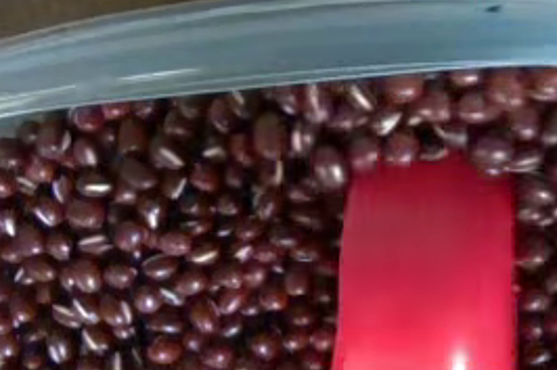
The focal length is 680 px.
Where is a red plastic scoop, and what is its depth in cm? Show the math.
Position in the image: (424, 341)
Endpoints: (340, 294), (514, 294)
Span in the image = 514 - 340 = 174 px
Real span ≈ 3.0 cm
Distance from the camera = focal length × real span / span in the image = 680 × 3.0 / 174 = 11.7 cm
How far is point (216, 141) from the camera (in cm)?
12.2
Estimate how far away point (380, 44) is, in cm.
9.4
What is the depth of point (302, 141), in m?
0.12
